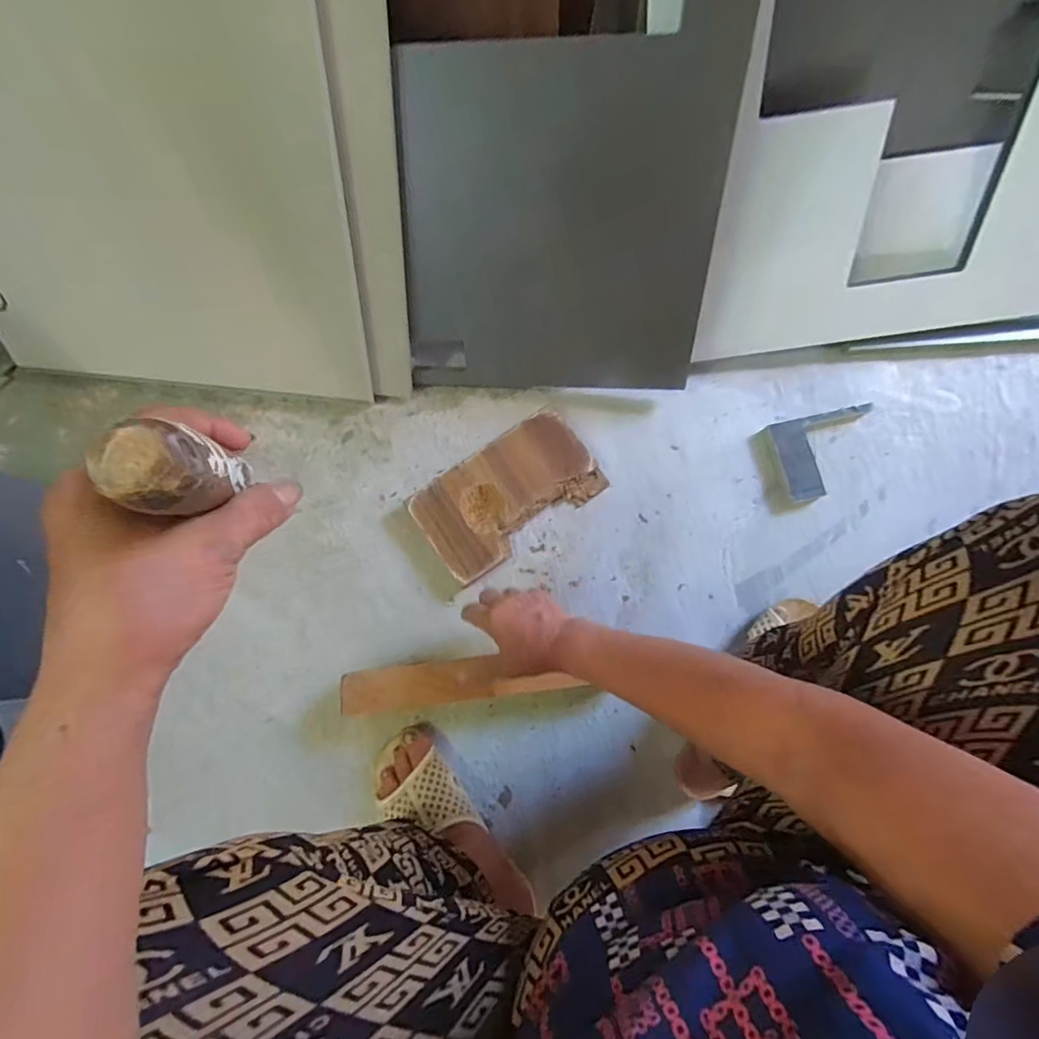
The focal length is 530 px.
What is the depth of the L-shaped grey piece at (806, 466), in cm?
63.9
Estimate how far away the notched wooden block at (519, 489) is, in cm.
63.6
